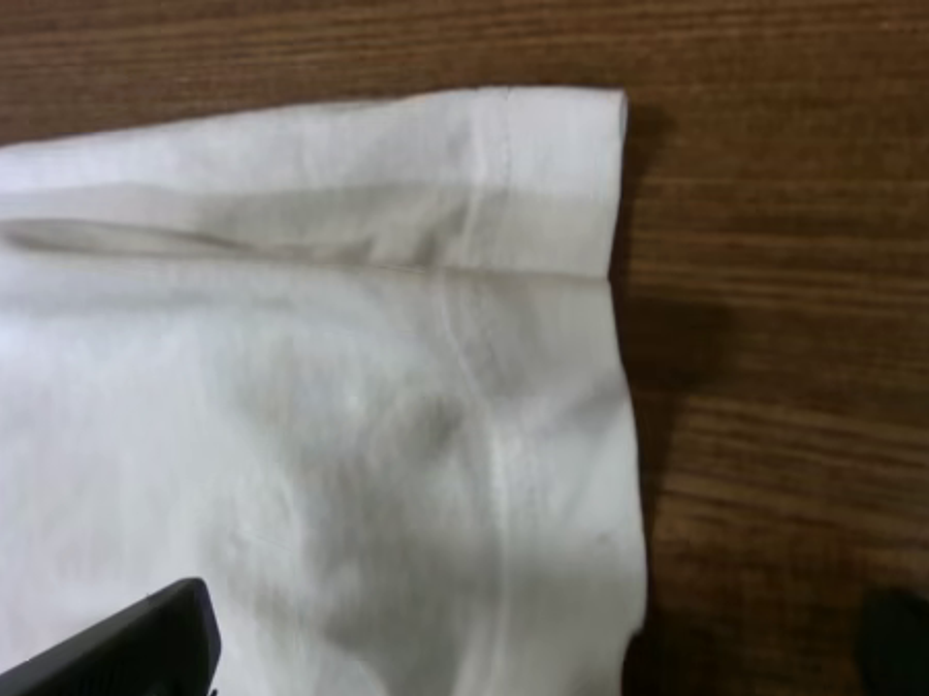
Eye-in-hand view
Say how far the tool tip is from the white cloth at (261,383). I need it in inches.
2.8 in.

